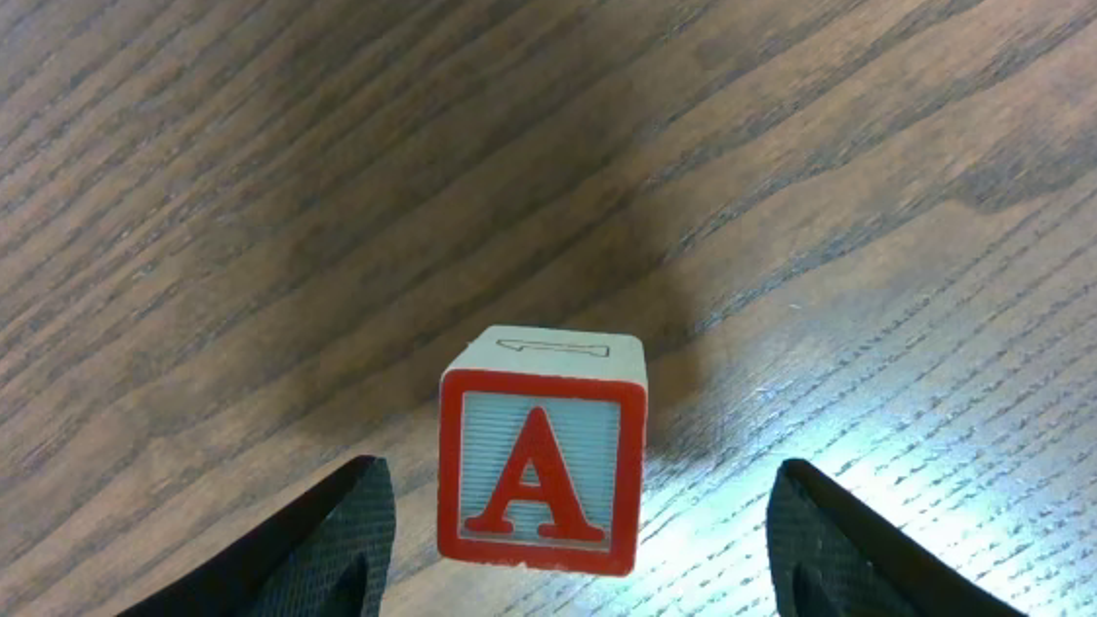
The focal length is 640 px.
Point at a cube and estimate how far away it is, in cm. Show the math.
Position in the image: (545, 385)
Endpoints: (439, 441), (641, 456)
Apparent size = √((641 - 439)² + (456 - 441)²) = 203 px
Real size ≈ 2.8 cm
Distance = focal length × real size / apparent size = 640 × 2.8 / 203 = 8.8 cm
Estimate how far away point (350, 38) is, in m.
0.12
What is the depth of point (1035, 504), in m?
0.12
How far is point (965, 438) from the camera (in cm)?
11.7
